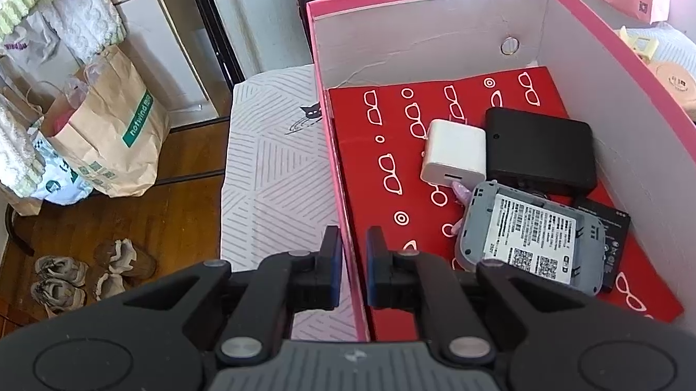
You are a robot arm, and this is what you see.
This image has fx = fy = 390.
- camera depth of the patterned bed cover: 30.7 cm
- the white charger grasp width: 4.3 cm
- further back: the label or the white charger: The white charger
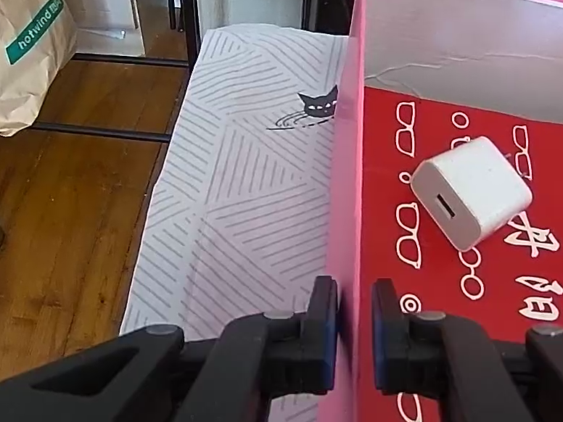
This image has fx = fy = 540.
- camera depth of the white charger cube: 23.1 cm
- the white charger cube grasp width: 4.4 cm
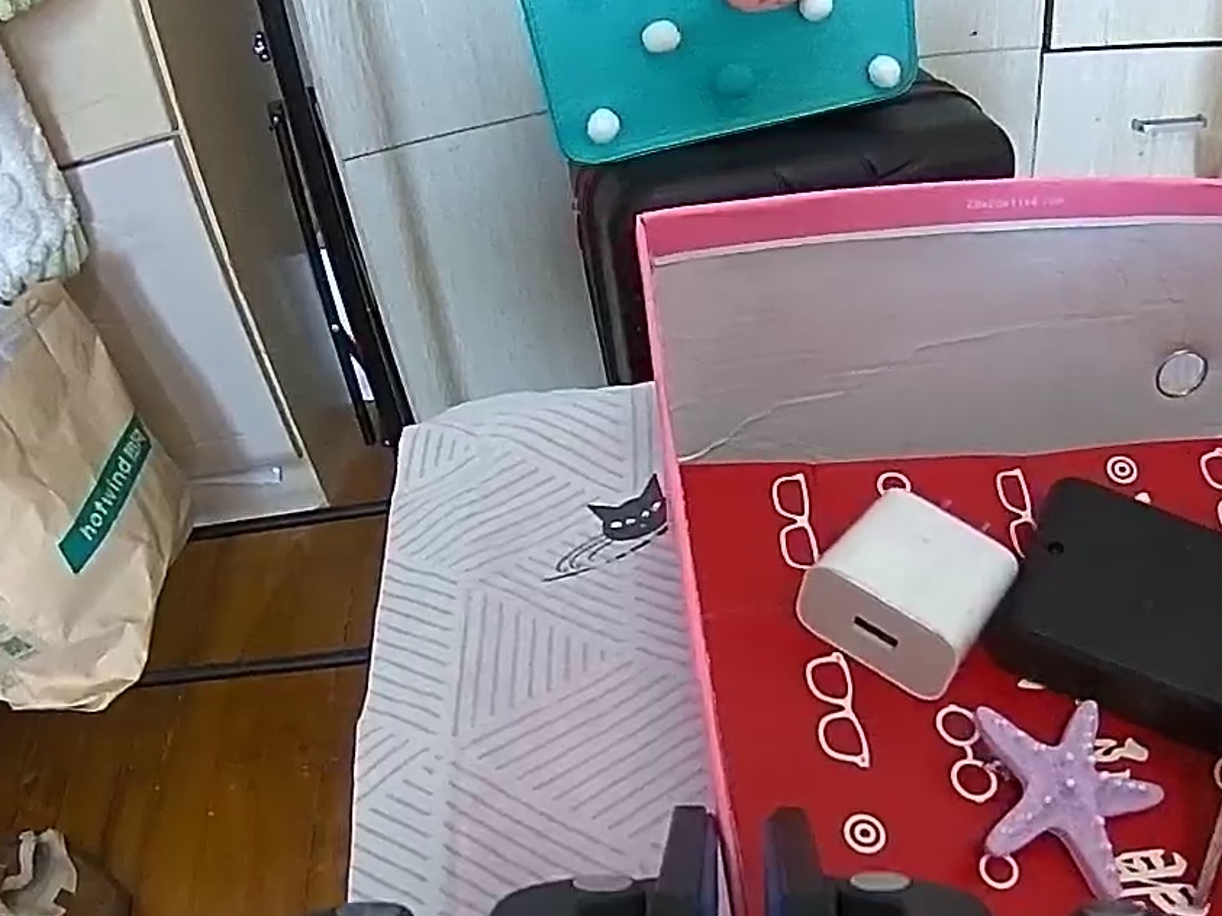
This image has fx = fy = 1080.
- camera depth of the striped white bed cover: 31.6 cm
